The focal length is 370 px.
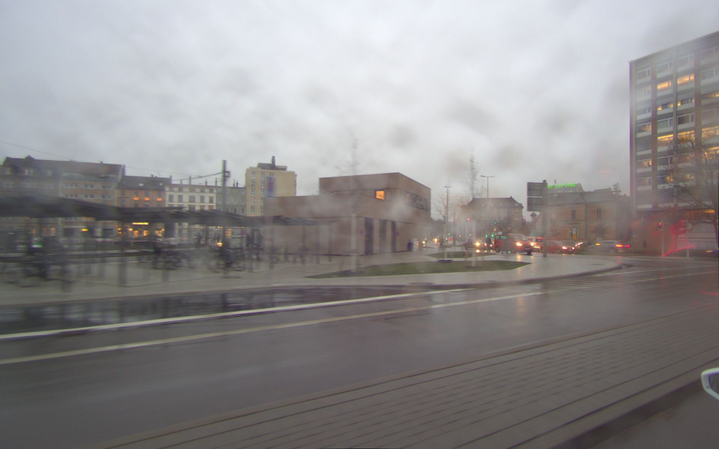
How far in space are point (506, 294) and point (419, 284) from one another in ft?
8.28

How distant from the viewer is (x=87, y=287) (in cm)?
1065

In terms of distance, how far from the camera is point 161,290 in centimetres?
956

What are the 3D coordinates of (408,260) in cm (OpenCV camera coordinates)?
(297, 207, 2379)

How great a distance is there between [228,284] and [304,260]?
1108cm

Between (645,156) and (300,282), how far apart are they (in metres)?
89.7

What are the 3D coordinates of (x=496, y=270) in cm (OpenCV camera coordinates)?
(537, 167, 1475)

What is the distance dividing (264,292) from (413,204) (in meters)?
32.0

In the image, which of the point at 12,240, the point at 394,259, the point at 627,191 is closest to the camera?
the point at 394,259

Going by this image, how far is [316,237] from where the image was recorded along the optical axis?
29.0 meters

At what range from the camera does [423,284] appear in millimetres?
10824

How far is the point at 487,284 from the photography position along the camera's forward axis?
1113 centimetres

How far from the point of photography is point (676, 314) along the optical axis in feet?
20.1

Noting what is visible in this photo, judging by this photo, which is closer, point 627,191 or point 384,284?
point 384,284

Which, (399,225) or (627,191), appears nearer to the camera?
(399,225)

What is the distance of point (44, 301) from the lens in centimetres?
809

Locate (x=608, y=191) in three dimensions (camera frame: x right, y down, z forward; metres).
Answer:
(22.57, -3.17, 33.78)

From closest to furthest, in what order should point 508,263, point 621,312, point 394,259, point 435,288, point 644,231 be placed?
point 621,312, point 435,288, point 508,263, point 394,259, point 644,231

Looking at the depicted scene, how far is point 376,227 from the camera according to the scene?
31.2 m

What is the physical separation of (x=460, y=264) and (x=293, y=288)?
1061 centimetres

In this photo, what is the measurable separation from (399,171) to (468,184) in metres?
18.3

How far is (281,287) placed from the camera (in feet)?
36.6

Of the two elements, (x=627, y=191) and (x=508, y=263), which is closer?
(x=508, y=263)
